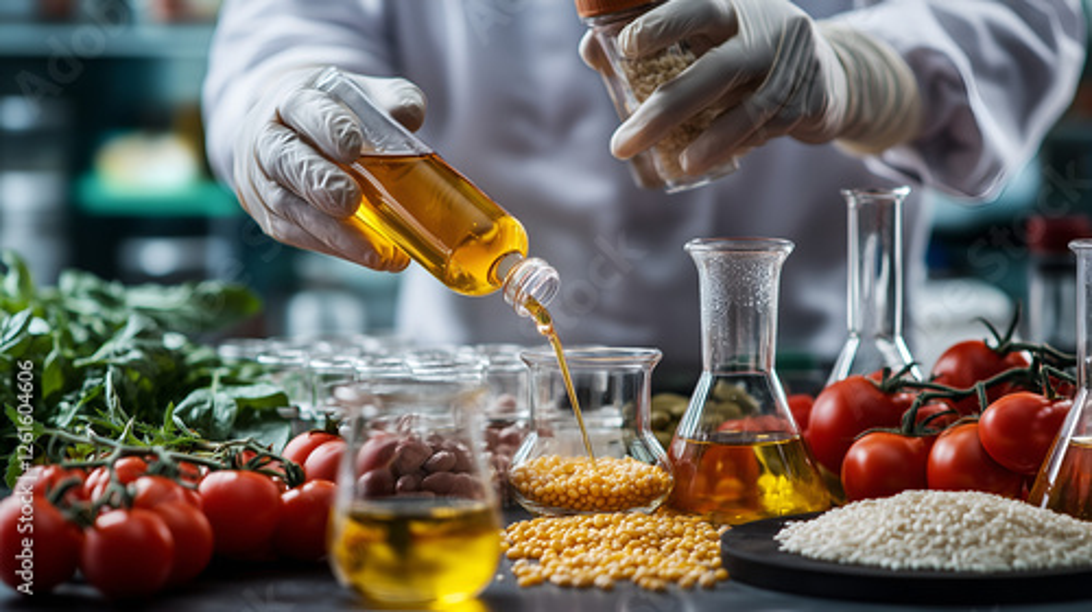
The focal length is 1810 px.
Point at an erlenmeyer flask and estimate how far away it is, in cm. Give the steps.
Pixel: (741, 396)
Edges: (734, 239), (745, 521)
Apparent span = √((745 - 734)² + (521 - 239)²) = 282 px
True span ≈ 14.9 cm
Depth = focal length × true span / apparent span = 1810 × 14.9 / 282 = 95.6 cm
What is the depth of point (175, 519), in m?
0.820
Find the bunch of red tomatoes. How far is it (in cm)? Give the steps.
Pixel: (942, 422)
Edges: (809, 446), (1071, 398)
Apparent span = √((1071 - 809)² + (446 - 398)²) = 266 px
True span ≈ 14.2 cm
Depth = focal length × true span / apparent span = 1810 × 14.2 / 266 = 96.6 cm
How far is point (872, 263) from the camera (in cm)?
103.6
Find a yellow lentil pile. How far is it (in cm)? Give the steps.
Pixel: (616, 551)
Edges: (505, 549), (719, 551)
Apparent span = √((719 - 505)² + (551 - 549)²) = 214 px
True span ≈ 10.4 cm
Depth = focal length × true span / apparent span = 1810 × 10.4 / 214 = 88.0 cm
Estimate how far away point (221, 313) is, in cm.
138.9
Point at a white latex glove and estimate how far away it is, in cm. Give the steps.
Pixel: (311, 169)
Edges: (306, 68), (322, 252)
Apparent span = √((322 - 306)² + (252 - 68)²) = 185 px
True span ≈ 10.8 cm
Depth = focal length × true span / apparent span = 1810 × 10.8 / 185 = 105.7 cm
